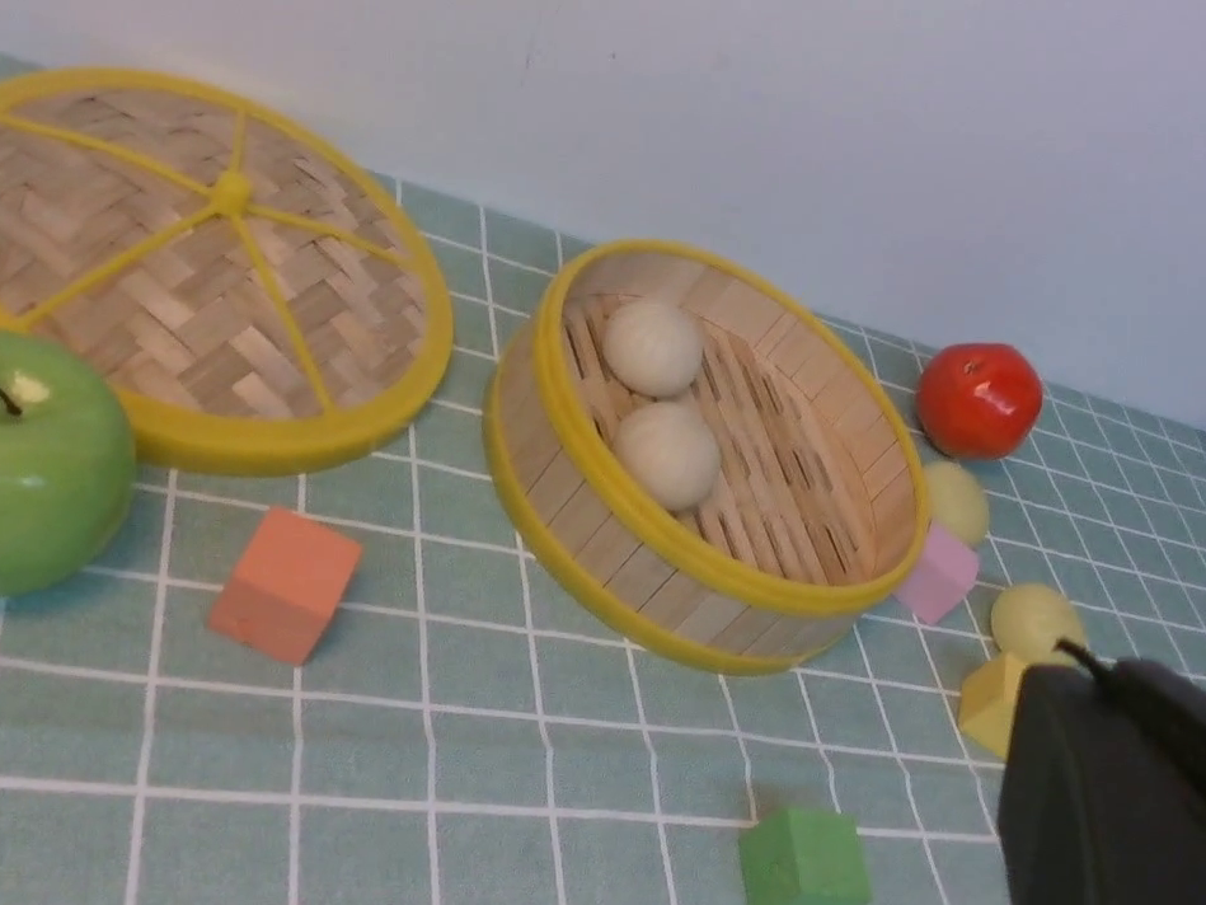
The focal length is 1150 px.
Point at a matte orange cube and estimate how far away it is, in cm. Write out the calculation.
Pixel: (275, 608)
Opposite edges: (254, 647), (317, 522)
Apparent span = sqrt((317 - 254)^2 + (647 - 522)^2) = 140 px
Physical span ≈ 4.8 cm
Depth = focal length * physical span / apparent span = 1150 * 4.8 / 140 = 39.4 cm
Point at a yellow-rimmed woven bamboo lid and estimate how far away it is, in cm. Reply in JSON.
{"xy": [145, 226], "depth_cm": 45.6}
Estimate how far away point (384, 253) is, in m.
0.540
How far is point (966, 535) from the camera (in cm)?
65.4
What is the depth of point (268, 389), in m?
0.455
